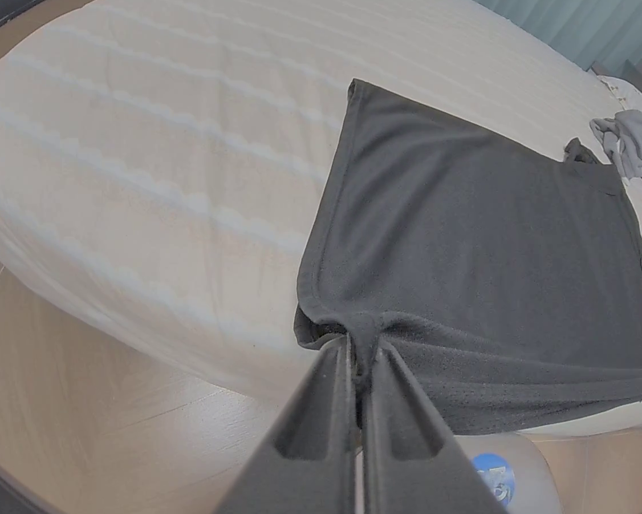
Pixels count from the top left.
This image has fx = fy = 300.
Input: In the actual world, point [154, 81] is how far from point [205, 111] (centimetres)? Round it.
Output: 8
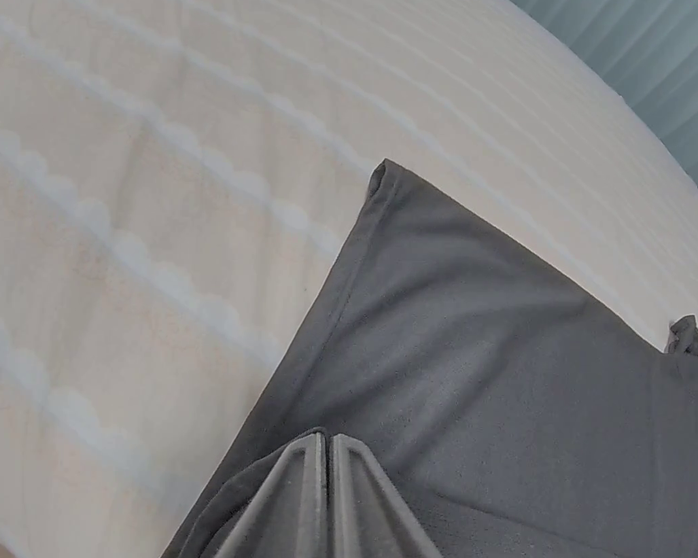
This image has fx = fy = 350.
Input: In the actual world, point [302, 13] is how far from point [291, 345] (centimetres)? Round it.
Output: 36
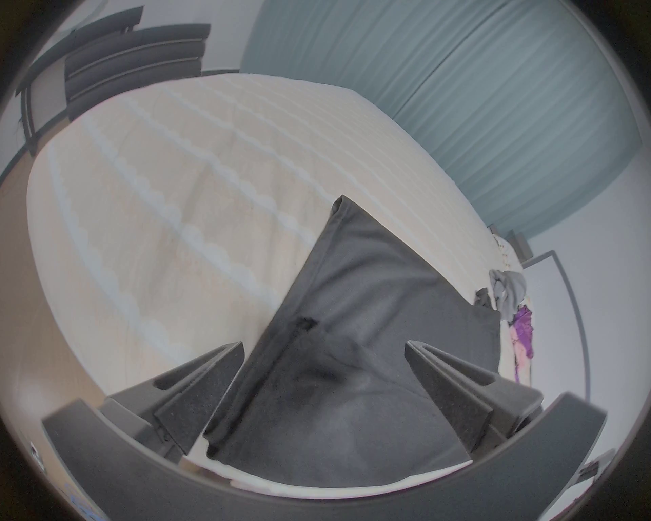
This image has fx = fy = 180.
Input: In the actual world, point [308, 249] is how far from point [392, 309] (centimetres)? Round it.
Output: 12
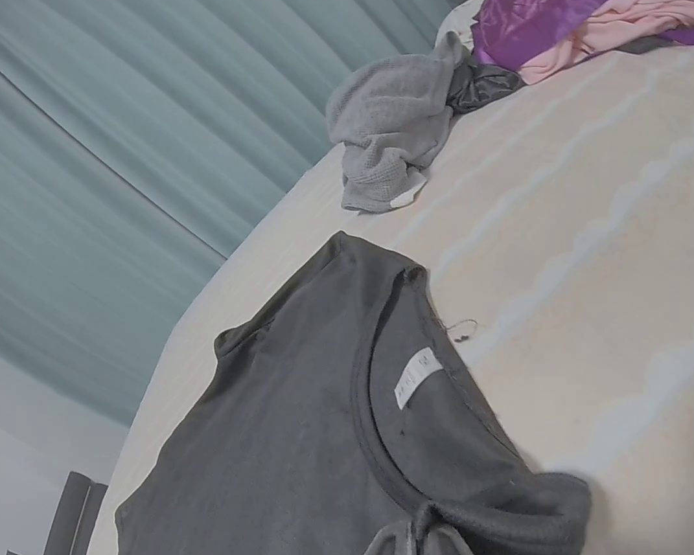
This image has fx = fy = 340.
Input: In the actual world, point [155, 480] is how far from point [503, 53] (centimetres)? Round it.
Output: 70
